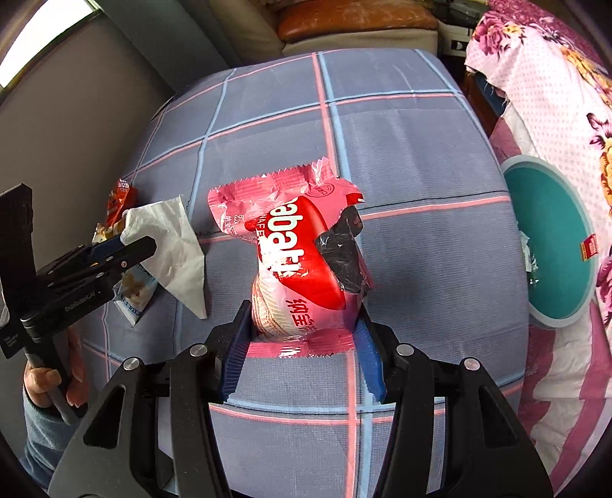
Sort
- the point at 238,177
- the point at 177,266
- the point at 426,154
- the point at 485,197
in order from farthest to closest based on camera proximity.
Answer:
the point at 238,177 → the point at 177,266 → the point at 426,154 → the point at 485,197

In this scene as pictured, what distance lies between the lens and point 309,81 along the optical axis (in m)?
0.269

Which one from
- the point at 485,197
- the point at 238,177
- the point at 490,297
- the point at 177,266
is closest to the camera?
the point at 490,297

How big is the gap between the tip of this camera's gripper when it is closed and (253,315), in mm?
34

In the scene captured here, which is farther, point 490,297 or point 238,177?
point 238,177

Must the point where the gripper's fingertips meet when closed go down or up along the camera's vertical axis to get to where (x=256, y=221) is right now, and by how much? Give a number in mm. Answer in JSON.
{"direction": "up", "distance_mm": 48}

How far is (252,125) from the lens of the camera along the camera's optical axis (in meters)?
0.264

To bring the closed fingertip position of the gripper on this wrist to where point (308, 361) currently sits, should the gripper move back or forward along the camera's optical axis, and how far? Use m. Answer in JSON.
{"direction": "forward", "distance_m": 0.030}

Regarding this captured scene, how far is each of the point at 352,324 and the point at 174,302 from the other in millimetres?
192

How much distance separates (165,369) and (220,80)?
1.550ft

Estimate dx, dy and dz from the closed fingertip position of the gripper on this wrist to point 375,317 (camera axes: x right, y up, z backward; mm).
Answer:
(51, -14, -28)

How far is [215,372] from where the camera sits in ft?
0.221

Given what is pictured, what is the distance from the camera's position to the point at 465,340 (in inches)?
5.16

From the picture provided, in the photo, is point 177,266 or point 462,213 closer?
point 462,213

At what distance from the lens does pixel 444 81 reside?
0.210 m

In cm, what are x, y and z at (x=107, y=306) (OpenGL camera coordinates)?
(-28.3, -8.6, -24.7)

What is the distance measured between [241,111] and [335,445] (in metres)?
0.391

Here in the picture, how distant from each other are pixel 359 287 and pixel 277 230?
0.133 feet

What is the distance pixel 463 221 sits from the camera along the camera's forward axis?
0.520ft

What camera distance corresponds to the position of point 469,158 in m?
0.171

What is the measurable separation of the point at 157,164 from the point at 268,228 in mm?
329

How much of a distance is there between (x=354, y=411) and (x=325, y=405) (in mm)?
22

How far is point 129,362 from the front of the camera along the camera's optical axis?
0.198 feet

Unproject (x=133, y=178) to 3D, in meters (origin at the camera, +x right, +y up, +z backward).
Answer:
(-0.297, 0.121, -0.324)

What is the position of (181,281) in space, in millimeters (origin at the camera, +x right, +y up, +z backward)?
(-115, -33, -203)

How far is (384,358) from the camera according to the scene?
0.236 feet

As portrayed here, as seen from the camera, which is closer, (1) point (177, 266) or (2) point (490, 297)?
(2) point (490, 297)
